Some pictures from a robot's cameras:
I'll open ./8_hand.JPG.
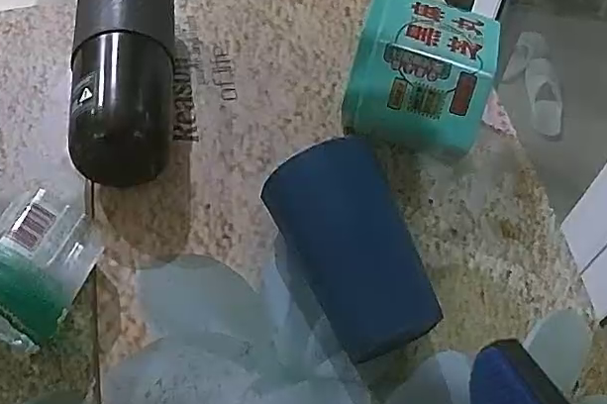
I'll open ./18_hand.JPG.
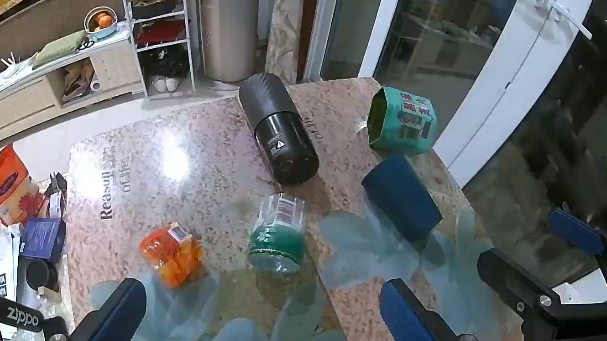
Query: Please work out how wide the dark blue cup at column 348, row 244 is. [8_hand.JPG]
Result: I'd say 63 mm.
